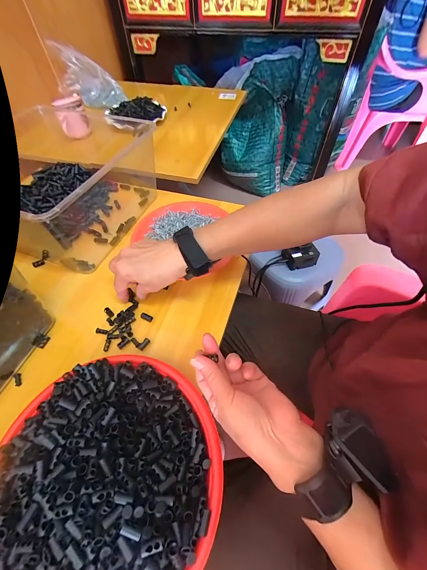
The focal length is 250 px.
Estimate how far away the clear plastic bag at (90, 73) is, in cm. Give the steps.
Endpoints: (46, 45), (127, 99)
Physical span: about 31.4 cm
Span in pixels = sqrt((127 - 46)^2 + (99 - 45)^2) = 97 px
Distance = focal length * physical span / span in pixels = 250 * 31.4 / 97 = 80.9 cm
